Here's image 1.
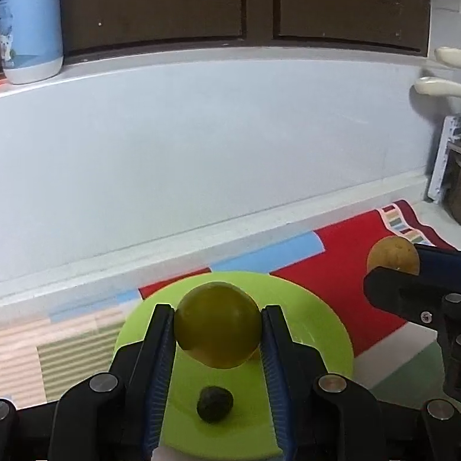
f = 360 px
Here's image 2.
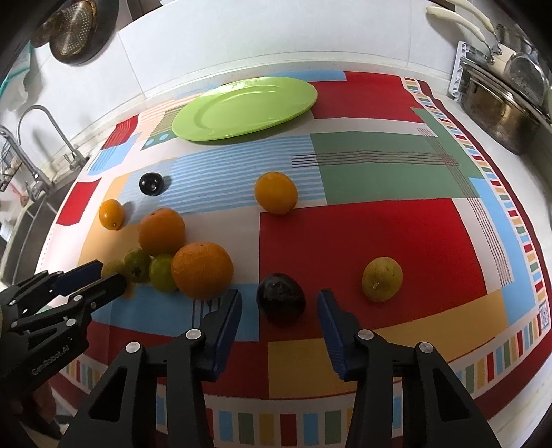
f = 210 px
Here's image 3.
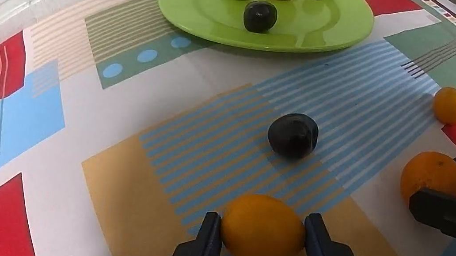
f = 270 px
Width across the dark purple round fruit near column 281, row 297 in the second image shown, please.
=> Side to side, the width of the dark purple round fruit near column 281, row 297 in the second image shown is about 2.6 cm.
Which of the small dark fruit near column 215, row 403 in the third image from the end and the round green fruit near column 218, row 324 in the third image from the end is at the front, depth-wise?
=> Out of the small dark fruit near column 215, row 403 in the third image from the end and the round green fruit near column 218, row 324 in the third image from the end, closest to the camera is the round green fruit.
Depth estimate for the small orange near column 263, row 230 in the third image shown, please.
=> The small orange near column 263, row 230 in the third image shown has a depth from the camera of 10.1 cm.
